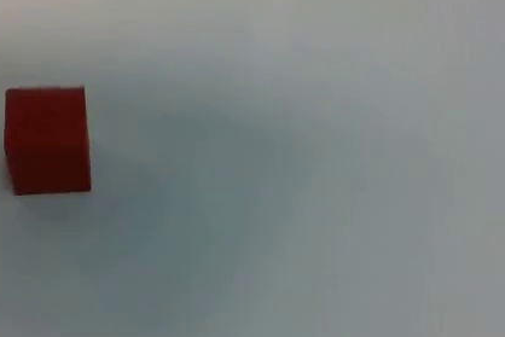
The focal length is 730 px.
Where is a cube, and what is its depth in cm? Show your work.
Pixel: (47, 139)
Edges: (43, 87), (49, 193)
Size in pixels = √((49 − 43)² + (193 − 87)²) = 106 px
Physical size ≈ 6.6 cm
Depth = focal length × physical size ÷ size in pixels = 730 × 6.6 ÷ 106 = 45.5 cm
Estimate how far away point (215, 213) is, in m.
0.471
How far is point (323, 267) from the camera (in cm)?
45.0
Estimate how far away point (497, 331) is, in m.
0.430
